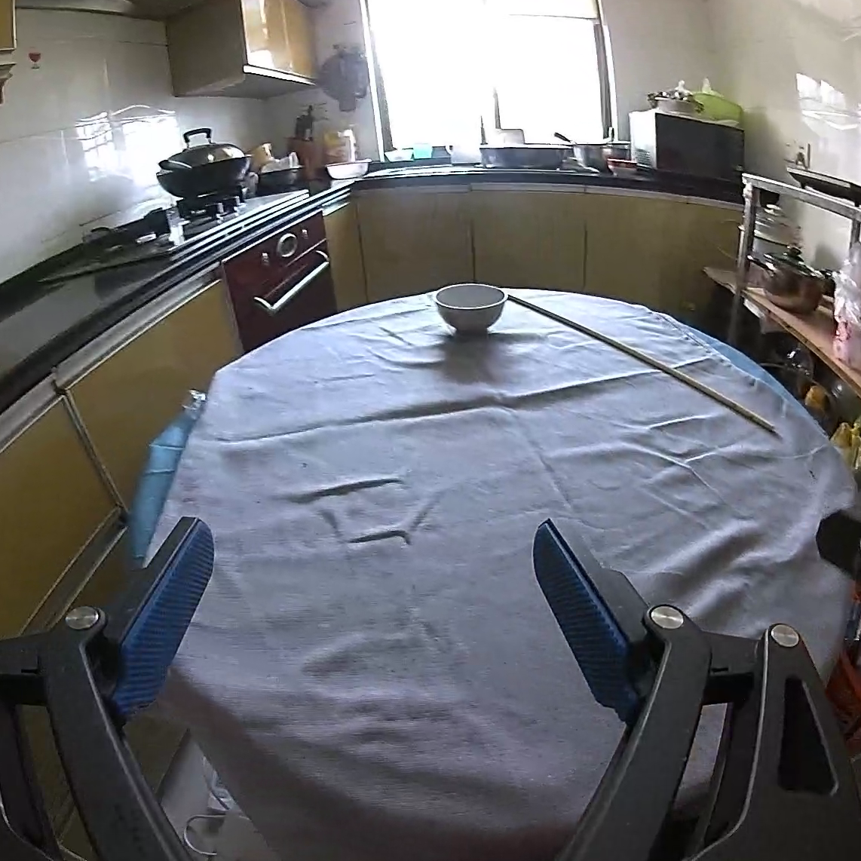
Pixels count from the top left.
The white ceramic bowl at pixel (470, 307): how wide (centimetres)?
10.3 cm
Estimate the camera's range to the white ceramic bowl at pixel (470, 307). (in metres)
0.669 m
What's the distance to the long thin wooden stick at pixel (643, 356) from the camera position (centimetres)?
59.2 cm
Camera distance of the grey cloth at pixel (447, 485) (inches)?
17.1 in
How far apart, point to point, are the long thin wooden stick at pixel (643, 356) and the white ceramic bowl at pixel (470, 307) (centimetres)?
27.3 cm
